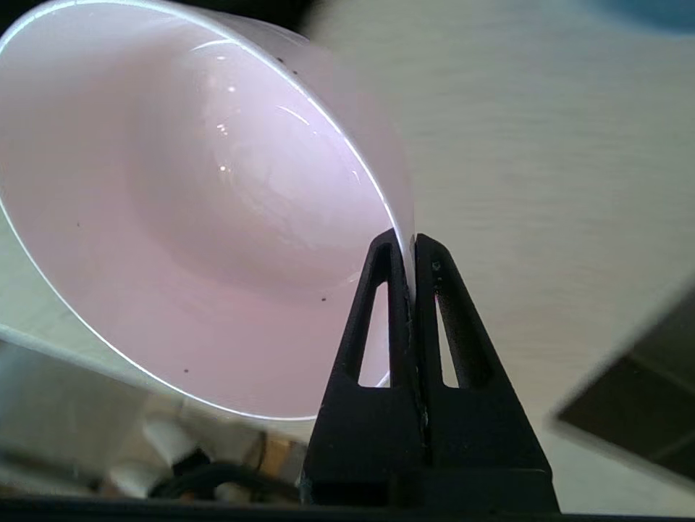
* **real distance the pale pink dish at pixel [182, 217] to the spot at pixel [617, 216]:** 25.1 cm
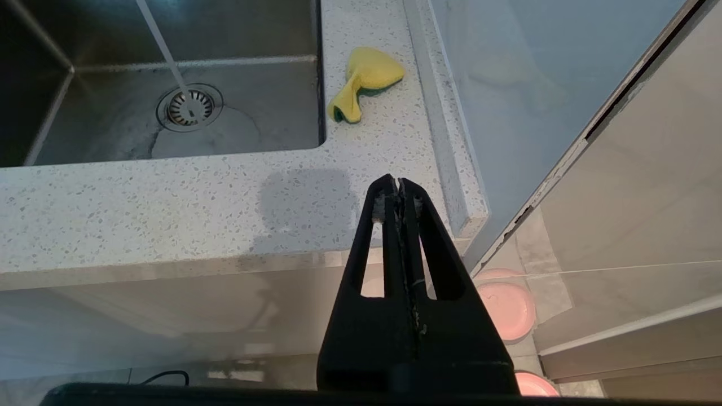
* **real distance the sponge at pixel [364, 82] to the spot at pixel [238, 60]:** 43.6 cm
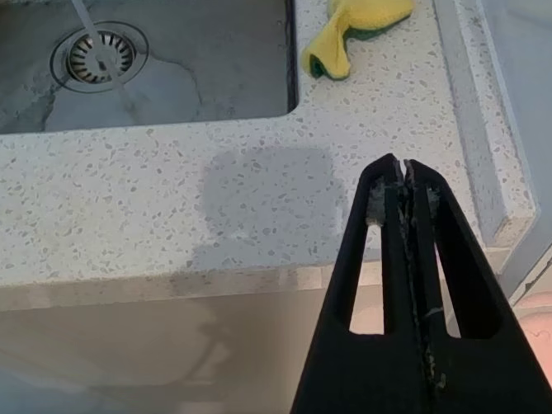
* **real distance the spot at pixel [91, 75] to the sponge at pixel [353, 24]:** 40.9 cm
